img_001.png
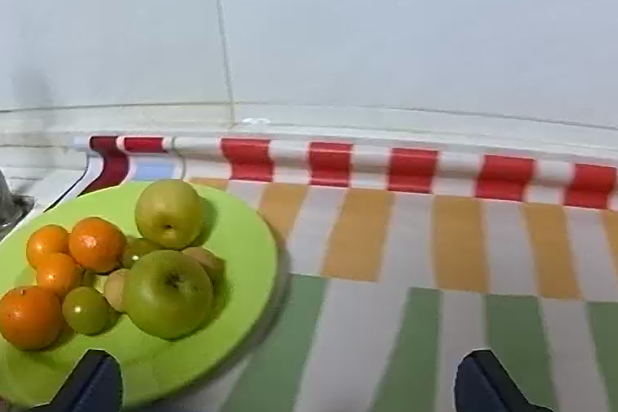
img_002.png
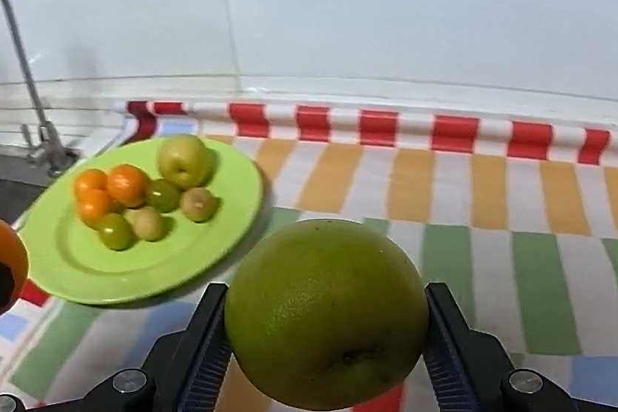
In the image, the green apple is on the left.
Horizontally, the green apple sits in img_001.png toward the left.
